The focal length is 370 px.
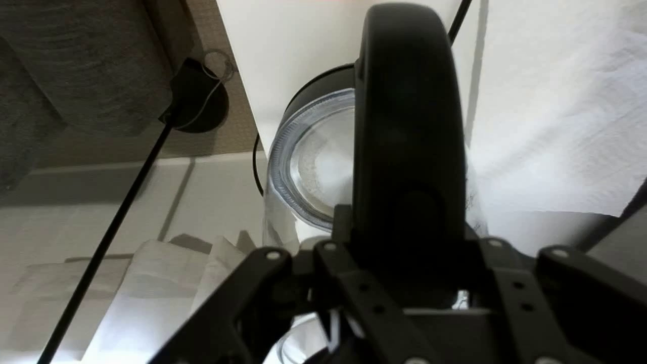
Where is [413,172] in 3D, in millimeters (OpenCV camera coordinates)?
(31, -4, 132)

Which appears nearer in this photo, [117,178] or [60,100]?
[60,100]

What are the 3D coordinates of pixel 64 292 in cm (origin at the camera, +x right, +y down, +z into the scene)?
(-65.3, 27.2, 93.0)

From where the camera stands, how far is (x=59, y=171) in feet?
5.749

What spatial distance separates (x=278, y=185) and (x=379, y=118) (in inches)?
3.61

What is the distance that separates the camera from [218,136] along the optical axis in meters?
1.578

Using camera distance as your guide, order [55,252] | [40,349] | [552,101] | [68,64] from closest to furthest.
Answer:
[552,101], [68,64], [40,349], [55,252]

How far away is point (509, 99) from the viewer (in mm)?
290

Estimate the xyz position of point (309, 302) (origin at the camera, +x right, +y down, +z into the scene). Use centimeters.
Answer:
(-0.5, 3.9, 12.1)

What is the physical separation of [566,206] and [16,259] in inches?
69.05

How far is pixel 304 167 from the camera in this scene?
20.7 centimetres

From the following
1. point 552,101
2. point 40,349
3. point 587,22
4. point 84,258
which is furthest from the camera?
point 84,258

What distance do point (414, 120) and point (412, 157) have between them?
0.013 metres

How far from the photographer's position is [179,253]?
3.311 ft

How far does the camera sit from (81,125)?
2.577 ft

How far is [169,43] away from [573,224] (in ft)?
3.092

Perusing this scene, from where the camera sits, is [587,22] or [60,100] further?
[60,100]

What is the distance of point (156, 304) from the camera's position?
2.937 ft

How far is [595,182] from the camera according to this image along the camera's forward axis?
338 mm

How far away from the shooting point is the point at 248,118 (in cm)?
150.0

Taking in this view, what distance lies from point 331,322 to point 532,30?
0.248 meters

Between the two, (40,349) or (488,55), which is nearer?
(488,55)

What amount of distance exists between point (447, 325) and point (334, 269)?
34mm
